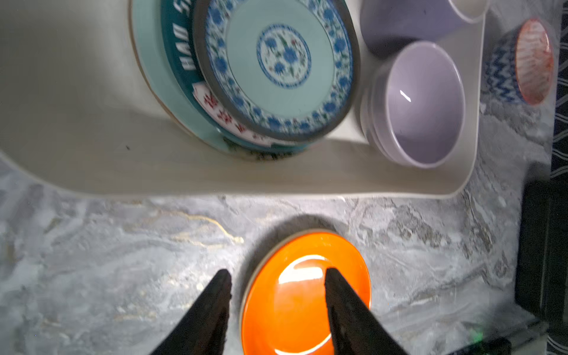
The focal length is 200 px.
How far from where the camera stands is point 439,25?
183mm

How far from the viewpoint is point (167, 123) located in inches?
6.83

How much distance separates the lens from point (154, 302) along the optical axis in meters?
0.176

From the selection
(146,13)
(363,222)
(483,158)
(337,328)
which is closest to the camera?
(337,328)

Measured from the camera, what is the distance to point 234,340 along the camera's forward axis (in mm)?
204

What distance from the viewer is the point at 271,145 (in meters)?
0.179

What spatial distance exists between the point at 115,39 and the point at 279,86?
0.135m

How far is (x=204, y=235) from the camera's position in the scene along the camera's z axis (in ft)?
0.619

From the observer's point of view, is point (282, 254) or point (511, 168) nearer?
point (282, 254)

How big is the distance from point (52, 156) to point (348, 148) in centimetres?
24.7

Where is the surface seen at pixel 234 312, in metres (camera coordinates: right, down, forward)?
(-0.047, 0.138, 0.203)

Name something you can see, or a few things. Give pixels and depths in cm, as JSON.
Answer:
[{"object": "patterned bowl", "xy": [504, 70], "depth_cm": 29.0}]

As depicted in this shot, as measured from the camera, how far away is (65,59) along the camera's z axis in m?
0.146

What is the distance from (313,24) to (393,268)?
0.308 metres

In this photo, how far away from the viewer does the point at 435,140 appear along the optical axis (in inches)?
8.73

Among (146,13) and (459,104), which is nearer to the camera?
(146,13)

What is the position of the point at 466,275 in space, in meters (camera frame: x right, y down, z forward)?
(0.327, 0.178, 0.349)

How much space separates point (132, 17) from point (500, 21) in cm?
58.3
